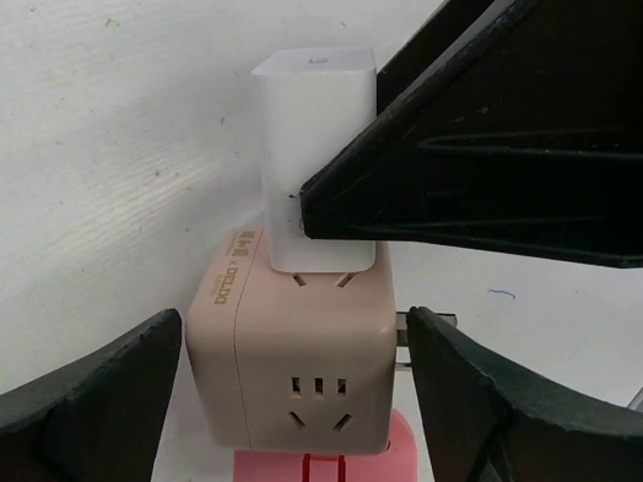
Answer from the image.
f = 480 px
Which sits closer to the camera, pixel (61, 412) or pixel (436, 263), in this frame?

That would be pixel (61, 412).

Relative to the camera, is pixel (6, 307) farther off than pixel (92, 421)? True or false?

True.

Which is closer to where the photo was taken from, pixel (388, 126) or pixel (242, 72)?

Pixel (388, 126), it seems.

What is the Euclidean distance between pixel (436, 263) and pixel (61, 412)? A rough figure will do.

Straight line: 10 inches.

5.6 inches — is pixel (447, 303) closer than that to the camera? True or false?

False.

